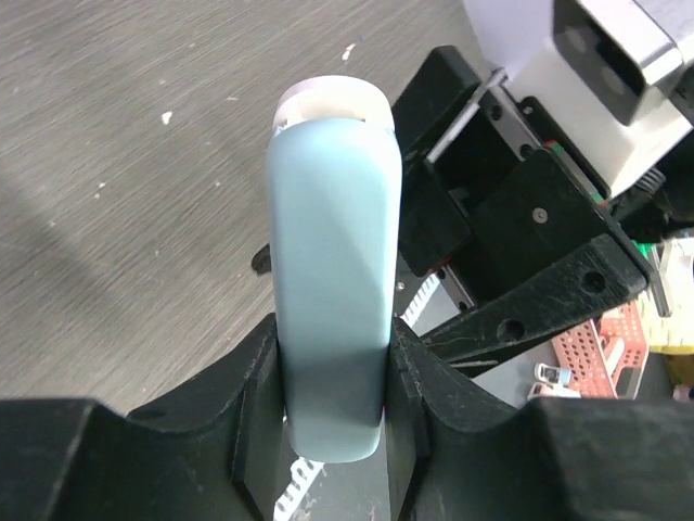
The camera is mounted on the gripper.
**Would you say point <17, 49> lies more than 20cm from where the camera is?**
Yes.

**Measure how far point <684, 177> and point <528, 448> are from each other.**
20.4cm.

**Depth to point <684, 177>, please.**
19.6cm.

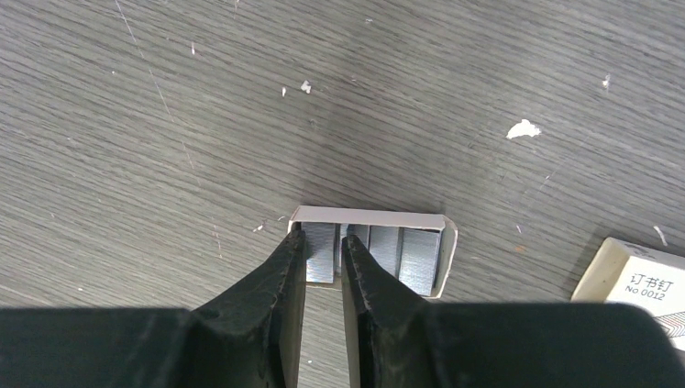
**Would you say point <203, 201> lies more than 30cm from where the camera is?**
No.

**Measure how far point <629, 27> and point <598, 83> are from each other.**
1.7cm.

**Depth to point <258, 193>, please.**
15.5cm.

